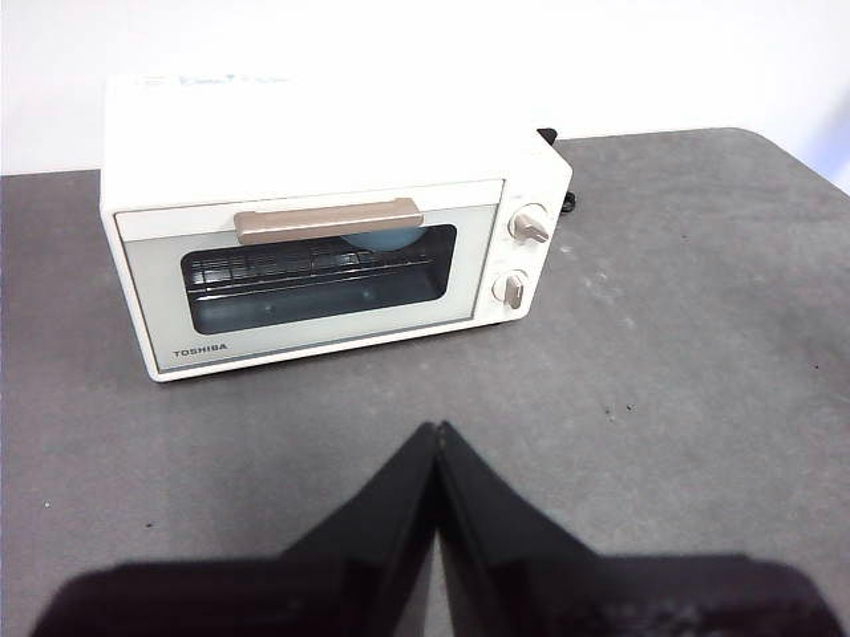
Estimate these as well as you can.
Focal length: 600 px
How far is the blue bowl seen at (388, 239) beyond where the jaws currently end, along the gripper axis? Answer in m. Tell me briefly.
Around 0.386 meters to go.
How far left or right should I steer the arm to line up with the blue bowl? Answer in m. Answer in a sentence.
My estimate is 0.040 meters left.
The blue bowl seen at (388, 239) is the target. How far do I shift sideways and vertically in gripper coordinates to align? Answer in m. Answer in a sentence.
Move the gripper 0.040 meters left and 0.042 meters down.
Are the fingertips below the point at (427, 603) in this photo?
No.
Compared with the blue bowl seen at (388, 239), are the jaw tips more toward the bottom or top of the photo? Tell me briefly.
The jaw tips are nearer the bottom of the photo than the blue bowl seen at (388, 239).
